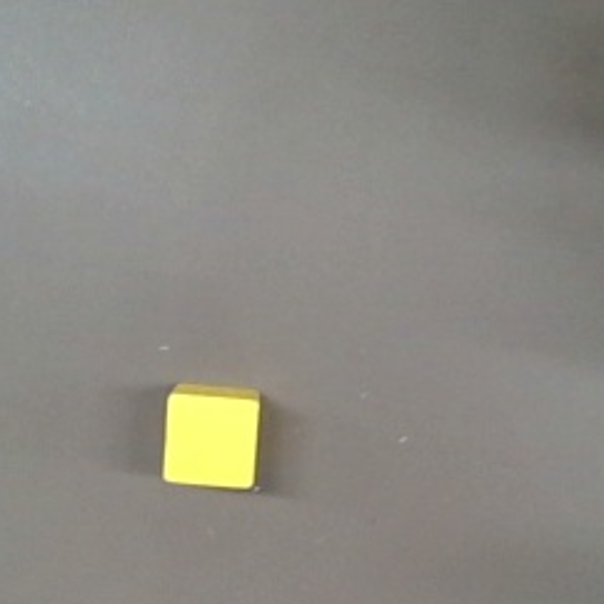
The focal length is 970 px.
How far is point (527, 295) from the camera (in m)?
0.565
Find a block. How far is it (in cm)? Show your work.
Position in the image: (213, 423)
Edges: (208, 484), (215, 387)
Span in the image = √((215 - 208)² + (484 - 387)²) = 97 px
Real span ≈ 5.3 cm
Depth = focal length · real span / span in the image = 970 · 5.3 / 97 = 53.0 cm
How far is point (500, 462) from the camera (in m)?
0.579
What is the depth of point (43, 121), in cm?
55.4
